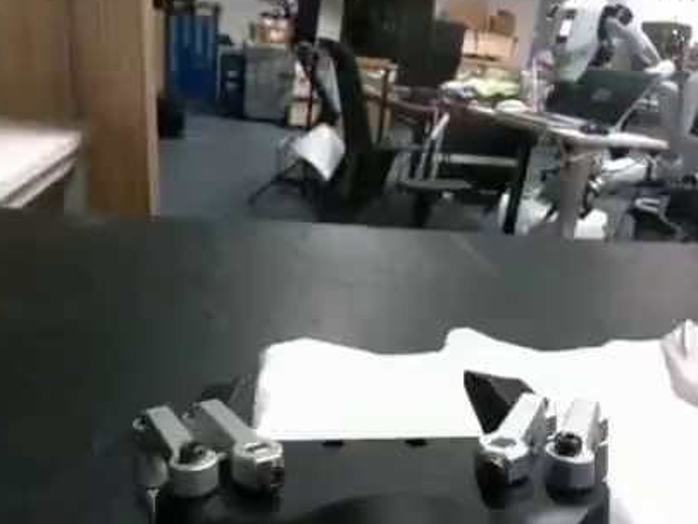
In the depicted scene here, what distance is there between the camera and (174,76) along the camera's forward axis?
22.496 feet

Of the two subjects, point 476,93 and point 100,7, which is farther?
point 476,93

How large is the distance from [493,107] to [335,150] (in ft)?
5.15

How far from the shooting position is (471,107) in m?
2.18

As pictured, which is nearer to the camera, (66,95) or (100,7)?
(100,7)

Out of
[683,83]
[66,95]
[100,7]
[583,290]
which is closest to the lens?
[583,290]

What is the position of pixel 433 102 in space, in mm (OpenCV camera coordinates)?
(355, -672, 2390)

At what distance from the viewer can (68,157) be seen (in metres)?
0.94

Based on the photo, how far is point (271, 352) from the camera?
0.34 meters

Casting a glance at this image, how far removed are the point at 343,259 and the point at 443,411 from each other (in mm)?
265

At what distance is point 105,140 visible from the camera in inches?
44.65

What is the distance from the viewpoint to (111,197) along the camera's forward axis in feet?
3.75

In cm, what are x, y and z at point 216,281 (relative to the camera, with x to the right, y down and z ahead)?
(-11.1, 1.6, 47.4)

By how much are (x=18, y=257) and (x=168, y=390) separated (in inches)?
9.44

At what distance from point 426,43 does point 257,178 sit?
2104 mm

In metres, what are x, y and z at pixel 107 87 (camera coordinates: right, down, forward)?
(-0.481, -0.349, 1.112)

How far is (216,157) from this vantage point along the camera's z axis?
15.157ft

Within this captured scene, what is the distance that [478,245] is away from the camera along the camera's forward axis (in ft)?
2.02

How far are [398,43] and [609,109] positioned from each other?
2.915 ft

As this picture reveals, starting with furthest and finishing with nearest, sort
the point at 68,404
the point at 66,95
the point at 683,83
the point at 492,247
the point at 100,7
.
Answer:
the point at 683,83 → the point at 66,95 → the point at 100,7 → the point at 492,247 → the point at 68,404

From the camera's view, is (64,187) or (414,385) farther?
(64,187)

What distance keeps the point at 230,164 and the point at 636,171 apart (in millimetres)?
3061

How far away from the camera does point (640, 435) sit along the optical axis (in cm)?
29.7
